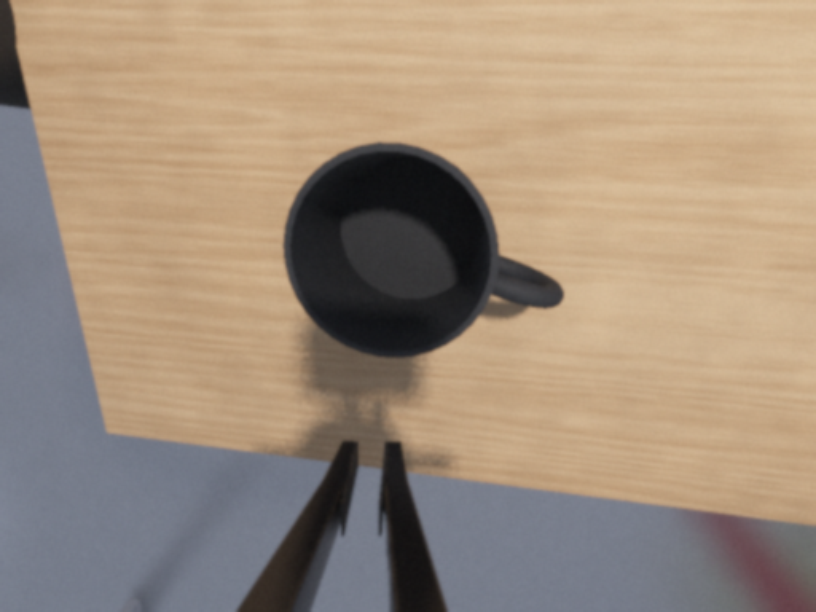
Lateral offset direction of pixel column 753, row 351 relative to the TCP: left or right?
Right.
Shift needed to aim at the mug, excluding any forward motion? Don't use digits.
One centimetre to the right and six centimetres up.
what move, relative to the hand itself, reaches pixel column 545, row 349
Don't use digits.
Ten centimetres to the right, zero centimetres up and eleven centimetres forward.
